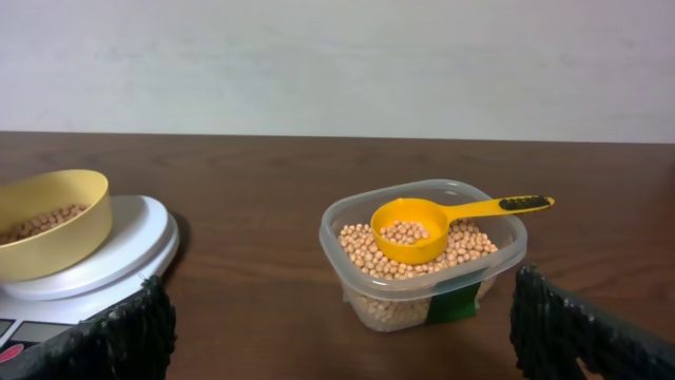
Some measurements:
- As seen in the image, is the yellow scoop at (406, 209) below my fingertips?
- no
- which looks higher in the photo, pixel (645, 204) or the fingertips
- pixel (645, 204)
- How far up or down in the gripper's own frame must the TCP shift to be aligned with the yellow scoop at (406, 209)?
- down: 7.5cm
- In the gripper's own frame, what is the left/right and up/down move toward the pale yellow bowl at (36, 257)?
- left: 22.9cm and down: 8.4cm
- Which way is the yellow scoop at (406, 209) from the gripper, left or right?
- right
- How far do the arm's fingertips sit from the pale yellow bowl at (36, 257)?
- 28.2cm
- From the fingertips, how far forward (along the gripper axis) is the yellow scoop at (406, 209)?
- 20.3cm
